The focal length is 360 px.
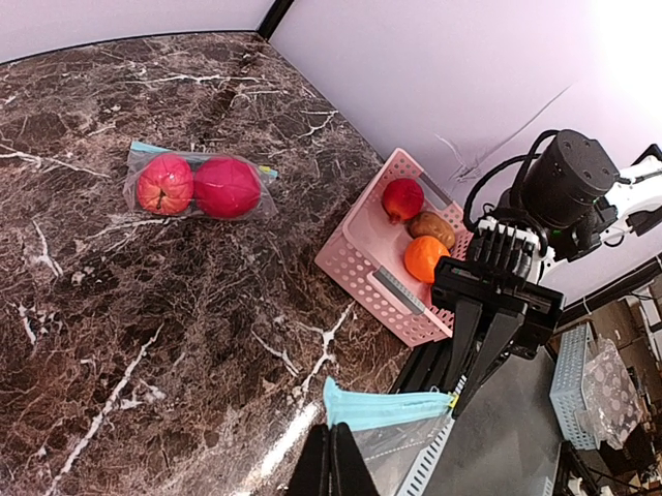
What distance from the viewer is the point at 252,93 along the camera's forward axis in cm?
59.3

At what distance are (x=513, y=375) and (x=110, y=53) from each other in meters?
0.942

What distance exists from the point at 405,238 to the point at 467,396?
0.432 meters

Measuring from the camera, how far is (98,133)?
1.228 ft

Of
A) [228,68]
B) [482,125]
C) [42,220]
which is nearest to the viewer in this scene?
[42,220]

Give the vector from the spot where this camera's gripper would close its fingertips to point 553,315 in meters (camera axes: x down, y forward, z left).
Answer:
(-0.008, 0.114, -0.158)

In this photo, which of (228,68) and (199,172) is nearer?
(199,172)

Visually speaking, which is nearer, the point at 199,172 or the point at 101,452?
the point at 101,452

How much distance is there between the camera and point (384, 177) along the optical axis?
25.33 inches

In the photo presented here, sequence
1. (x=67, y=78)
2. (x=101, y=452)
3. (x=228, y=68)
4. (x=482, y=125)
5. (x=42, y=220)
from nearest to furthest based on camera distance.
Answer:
(x=101, y=452), (x=42, y=220), (x=67, y=78), (x=228, y=68), (x=482, y=125)

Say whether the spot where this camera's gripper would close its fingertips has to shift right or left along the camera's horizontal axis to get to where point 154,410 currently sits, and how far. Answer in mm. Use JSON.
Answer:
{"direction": "left", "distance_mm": 154}

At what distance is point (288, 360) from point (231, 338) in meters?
0.069

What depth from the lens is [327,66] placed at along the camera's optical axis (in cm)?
77.7

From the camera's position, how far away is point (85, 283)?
0.291 metres

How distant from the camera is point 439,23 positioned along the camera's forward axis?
1.949 ft

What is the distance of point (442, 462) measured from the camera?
41.2cm

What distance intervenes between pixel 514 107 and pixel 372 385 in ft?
1.892

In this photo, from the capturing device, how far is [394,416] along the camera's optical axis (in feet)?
0.415

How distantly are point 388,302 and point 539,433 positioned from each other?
502 millimetres

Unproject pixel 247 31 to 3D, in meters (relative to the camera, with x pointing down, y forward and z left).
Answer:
(-0.531, 0.741, 0.181)

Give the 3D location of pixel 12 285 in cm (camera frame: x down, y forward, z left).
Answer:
(3.4, 24.4, 29.0)

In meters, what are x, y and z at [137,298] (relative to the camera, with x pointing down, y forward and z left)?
(0.048, 0.318, 0.183)

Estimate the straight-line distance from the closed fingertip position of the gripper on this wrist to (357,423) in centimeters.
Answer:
1.6

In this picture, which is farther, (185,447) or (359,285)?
(359,285)

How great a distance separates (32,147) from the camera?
310mm

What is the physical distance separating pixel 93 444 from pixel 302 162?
1.597 ft

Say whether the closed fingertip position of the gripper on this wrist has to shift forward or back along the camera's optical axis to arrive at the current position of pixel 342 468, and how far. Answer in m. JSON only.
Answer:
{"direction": "back", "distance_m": 0.025}
